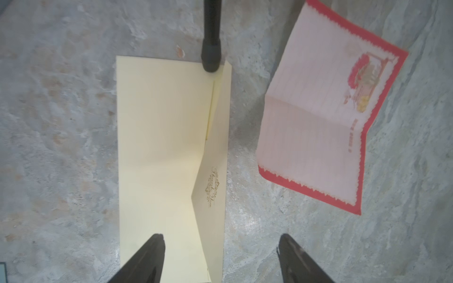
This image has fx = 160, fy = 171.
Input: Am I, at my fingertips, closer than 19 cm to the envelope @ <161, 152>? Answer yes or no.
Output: yes
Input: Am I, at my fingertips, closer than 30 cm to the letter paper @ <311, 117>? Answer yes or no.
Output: yes
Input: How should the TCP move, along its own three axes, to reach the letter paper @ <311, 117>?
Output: right 10.1 cm, up 3.9 cm, forward 11.0 cm
